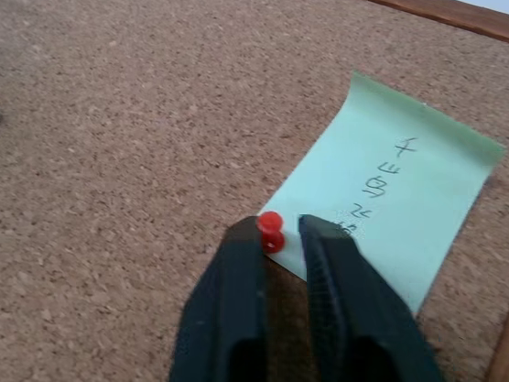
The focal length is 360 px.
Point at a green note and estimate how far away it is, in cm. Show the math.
Location: (392, 220)
Edges: (303, 157), (453, 239)
Apparent size = √((453 − 303)² + (239 − 157)²) = 171 px
Real size ≈ 5.2 cm
Distance from the camera = focal length × real size / apparent size = 360 × 5.2 / 171 = 10.9 cm
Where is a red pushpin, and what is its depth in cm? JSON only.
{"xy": [270, 231], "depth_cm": 9.4}
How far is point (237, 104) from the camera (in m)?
0.140
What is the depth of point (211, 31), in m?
0.169
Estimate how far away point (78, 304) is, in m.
0.098
